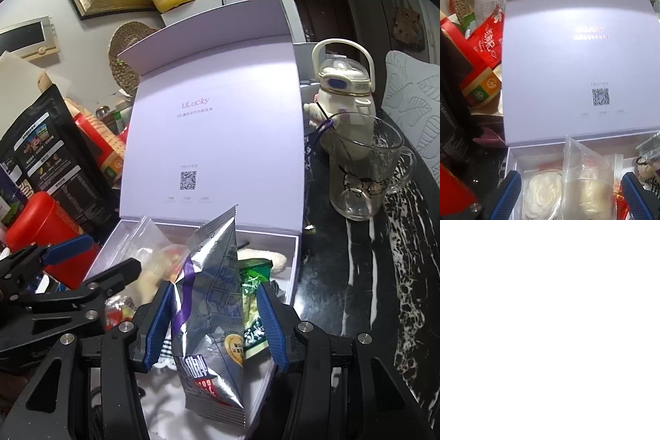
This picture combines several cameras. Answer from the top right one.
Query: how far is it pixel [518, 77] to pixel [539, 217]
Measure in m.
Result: 0.162 meters
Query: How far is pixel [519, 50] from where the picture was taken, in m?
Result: 0.197 meters
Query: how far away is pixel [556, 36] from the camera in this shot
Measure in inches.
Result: 7.7 inches
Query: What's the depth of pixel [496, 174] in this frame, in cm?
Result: 22.5 centimeters
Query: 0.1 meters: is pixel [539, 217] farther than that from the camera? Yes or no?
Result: yes
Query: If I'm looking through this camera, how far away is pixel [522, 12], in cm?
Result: 20.5 centimeters
